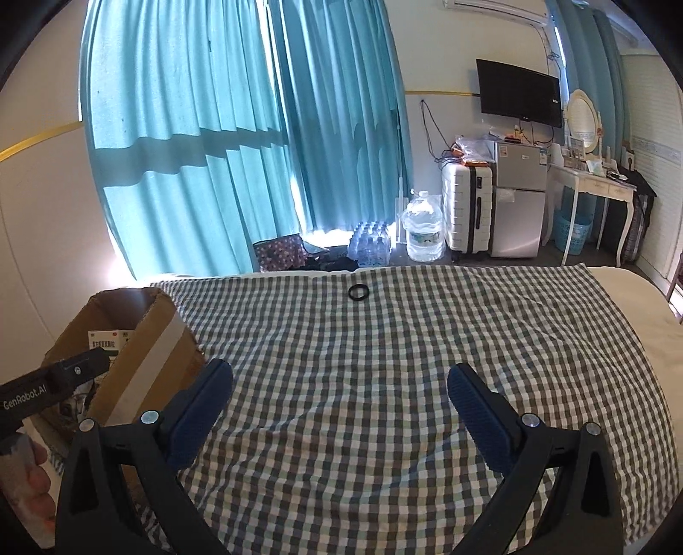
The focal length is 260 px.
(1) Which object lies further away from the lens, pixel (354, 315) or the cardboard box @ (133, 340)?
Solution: pixel (354, 315)
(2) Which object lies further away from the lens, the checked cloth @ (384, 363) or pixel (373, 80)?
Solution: pixel (373, 80)
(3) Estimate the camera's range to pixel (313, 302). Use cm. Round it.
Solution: roughly 45 centimetres
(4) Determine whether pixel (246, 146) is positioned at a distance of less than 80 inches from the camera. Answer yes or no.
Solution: yes
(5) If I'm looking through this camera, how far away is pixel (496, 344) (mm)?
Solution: roughly 309 millimetres
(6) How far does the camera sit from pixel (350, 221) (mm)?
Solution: roughly 2105 millimetres
